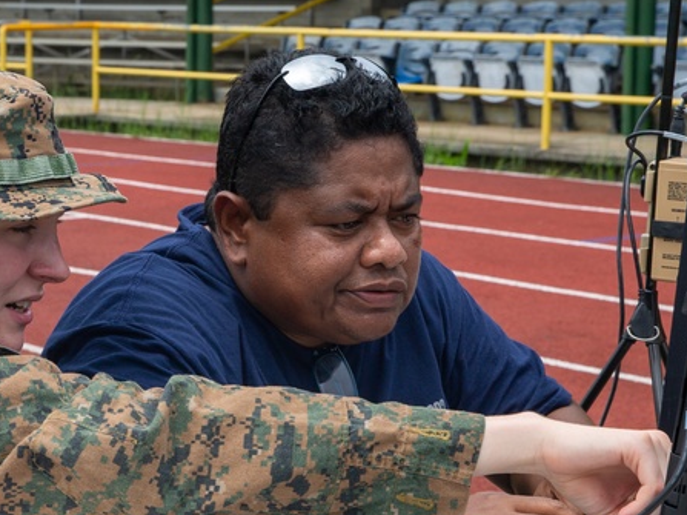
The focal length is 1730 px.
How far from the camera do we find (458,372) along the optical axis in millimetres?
2943

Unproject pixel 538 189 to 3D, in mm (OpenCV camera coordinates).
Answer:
(1382, -479, 12399)

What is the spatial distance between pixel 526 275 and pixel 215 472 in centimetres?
722

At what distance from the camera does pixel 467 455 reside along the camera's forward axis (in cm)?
202

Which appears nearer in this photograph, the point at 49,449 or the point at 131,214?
the point at 49,449

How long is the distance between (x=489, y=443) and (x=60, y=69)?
19.3m

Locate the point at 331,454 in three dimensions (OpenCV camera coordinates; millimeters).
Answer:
(-14, 224, 1965)

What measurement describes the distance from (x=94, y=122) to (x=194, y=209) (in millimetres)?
13759

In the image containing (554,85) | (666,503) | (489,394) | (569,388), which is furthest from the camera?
(554,85)

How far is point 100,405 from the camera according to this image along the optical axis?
1958 mm

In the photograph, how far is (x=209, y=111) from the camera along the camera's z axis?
16.5m

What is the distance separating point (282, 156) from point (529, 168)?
36.9ft

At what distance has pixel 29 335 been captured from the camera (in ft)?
24.5

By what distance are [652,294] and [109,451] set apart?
3.48ft

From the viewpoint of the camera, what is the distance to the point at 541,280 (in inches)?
354

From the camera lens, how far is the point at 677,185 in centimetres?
260

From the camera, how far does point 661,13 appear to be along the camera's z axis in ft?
55.8

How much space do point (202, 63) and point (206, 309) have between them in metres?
15.1

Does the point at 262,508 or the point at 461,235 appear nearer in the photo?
the point at 262,508

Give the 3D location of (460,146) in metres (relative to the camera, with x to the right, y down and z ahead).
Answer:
(0.93, -0.89, 13.99)

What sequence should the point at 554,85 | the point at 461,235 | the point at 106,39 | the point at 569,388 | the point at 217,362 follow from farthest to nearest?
the point at 106,39 → the point at 554,85 → the point at 461,235 → the point at 569,388 → the point at 217,362

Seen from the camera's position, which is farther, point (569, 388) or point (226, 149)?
point (569, 388)

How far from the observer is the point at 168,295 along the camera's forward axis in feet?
7.93
